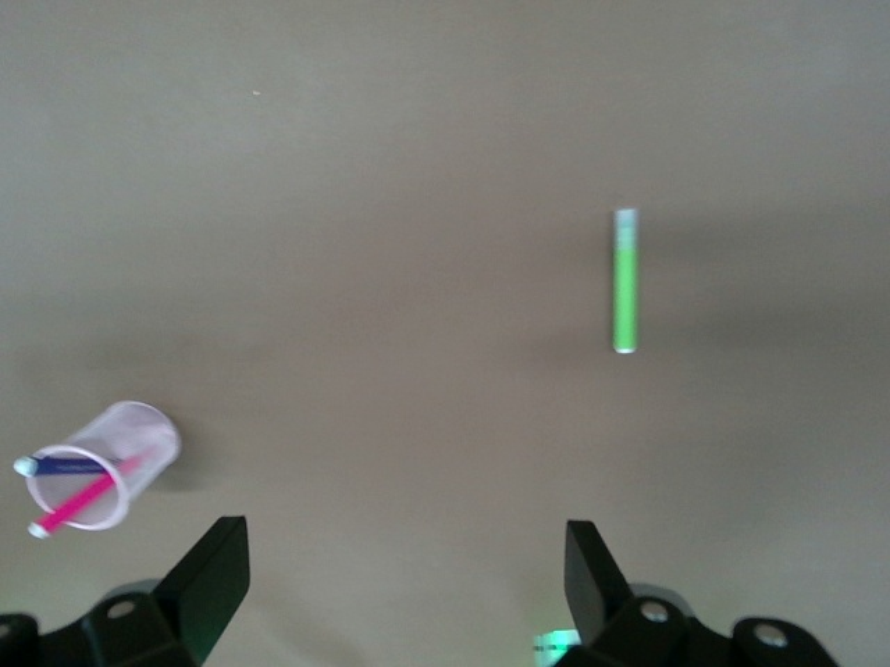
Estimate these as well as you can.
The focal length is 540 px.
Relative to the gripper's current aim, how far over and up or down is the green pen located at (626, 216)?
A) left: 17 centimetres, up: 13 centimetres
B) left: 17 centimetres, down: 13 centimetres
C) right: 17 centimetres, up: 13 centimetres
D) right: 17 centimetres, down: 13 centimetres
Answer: C
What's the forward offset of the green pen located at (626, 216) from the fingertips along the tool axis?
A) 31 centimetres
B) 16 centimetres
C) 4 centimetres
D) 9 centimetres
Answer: A
